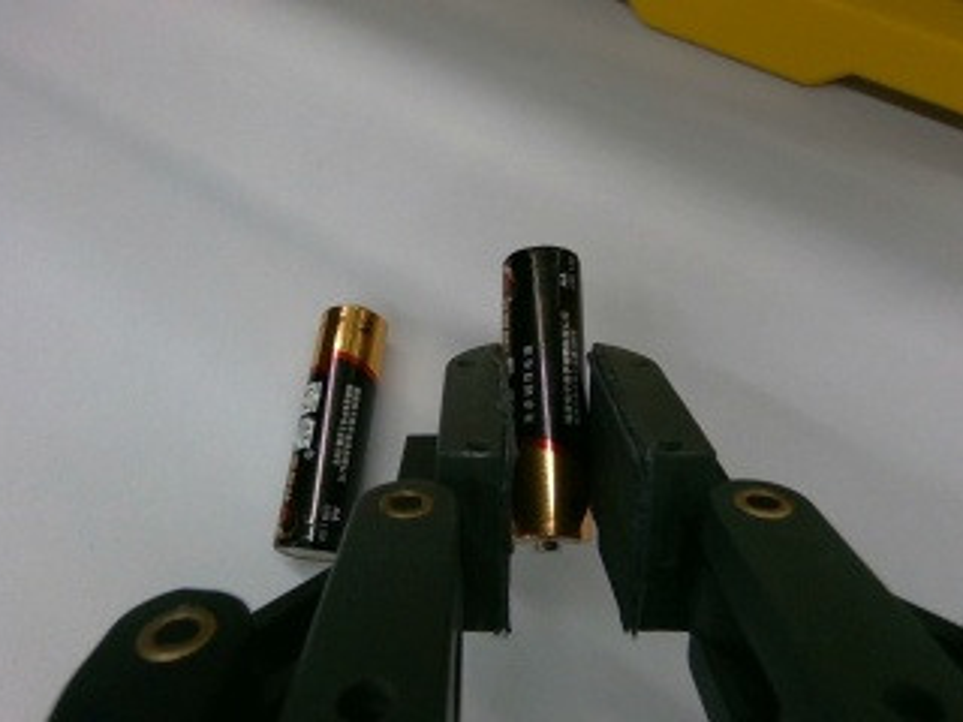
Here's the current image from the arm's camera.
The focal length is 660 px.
[request] If y increases upward from the bottom of the image, is the y of the black-and-copper cylindrical battery @ 335,413 minus the y of the black-and-gold AA battery @ 540,269 positive or negative?
[reply] negative
[request] Would moving the black-and-copper cylindrical battery @ 335,413 a bit to the left, as the camera sees it, bring it sideways closer to the black-and-gold AA battery @ 540,269?
[reply] no
[request] Which direction, right or left, is a sideways-moving arm going if it passes over the black-and-copper cylindrical battery @ 335,413 before the black-and-gold AA battery @ 540,269?
[reply] right
